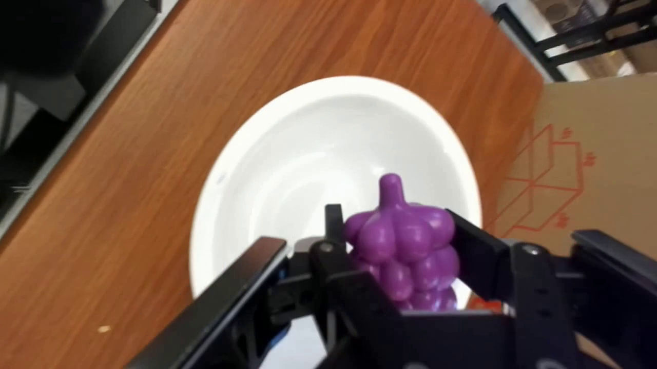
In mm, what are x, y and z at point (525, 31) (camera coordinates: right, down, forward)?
(713, -556, 1359)

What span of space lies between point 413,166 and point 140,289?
21.6 cm

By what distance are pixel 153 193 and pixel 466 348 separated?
0.23m

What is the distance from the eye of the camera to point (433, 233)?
140 mm

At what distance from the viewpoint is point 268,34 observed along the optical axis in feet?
0.93

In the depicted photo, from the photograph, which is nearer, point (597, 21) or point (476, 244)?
point (476, 244)

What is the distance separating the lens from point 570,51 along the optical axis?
1407 millimetres

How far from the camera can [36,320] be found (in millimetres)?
226

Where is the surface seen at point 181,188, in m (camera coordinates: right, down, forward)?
(-0.101, 0.002, 0.261)

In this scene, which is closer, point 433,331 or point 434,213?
point 433,331

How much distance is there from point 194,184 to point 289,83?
4.14 inches

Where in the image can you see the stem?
(391, 189)

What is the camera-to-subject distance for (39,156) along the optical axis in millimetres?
228

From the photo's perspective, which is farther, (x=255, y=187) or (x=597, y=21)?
(x=597, y=21)

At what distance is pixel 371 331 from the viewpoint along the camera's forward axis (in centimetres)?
7.9

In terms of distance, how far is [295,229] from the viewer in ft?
0.93

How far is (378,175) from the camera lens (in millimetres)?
307

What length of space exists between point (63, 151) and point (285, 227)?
0.15 m
